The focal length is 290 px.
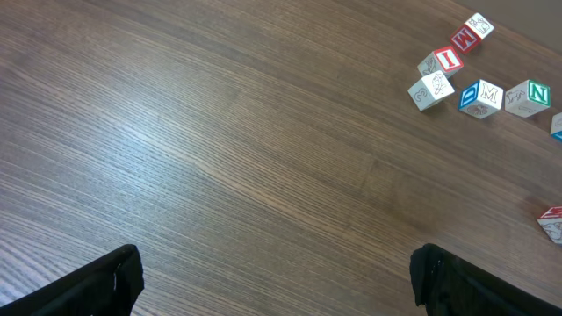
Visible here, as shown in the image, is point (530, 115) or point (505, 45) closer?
point (530, 115)

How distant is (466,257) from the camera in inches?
11.53

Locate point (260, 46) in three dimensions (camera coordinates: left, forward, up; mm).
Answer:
(25, 327, 130)

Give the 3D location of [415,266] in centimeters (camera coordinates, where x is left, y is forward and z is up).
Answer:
(-4.7, 9.9, -3.8)

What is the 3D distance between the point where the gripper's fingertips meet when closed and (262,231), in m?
0.176

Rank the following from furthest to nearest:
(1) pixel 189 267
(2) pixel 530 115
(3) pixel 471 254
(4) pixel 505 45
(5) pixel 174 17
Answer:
(4) pixel 505 45, (2) pixel 530 115, (5) pixel 174 17, (3) pixel 471 254, (1) pixel 189 267

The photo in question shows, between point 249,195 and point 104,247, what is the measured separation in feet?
0.431

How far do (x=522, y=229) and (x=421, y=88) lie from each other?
19.2cm

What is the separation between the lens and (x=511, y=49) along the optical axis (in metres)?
0.392

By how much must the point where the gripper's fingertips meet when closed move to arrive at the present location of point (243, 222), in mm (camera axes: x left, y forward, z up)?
(35, 171, -26)

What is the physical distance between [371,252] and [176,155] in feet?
0.696

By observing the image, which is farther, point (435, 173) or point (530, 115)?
point (530, 115)

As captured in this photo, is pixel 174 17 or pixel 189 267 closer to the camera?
pixel 189 267

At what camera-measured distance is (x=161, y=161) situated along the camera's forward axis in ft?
0.887

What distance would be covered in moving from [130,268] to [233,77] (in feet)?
0.826

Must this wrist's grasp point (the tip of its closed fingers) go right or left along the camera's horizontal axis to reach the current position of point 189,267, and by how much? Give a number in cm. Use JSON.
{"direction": "left", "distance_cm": 8.0}

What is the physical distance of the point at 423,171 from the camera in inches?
12.34

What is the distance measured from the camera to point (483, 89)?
1.056 ft

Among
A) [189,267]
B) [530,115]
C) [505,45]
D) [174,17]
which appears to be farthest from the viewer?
[505,45]

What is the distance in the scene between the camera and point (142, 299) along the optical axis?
0.235m

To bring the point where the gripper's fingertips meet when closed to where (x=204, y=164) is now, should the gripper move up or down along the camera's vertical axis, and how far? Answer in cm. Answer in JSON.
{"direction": "up", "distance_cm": 2.8}

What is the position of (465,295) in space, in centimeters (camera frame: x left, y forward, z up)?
(-4.7, 7.3, -3.5)

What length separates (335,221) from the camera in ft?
0.923

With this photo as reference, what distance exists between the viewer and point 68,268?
23.3cm

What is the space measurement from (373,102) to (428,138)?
76mm

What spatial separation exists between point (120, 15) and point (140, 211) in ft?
0.714

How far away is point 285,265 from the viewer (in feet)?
0.859
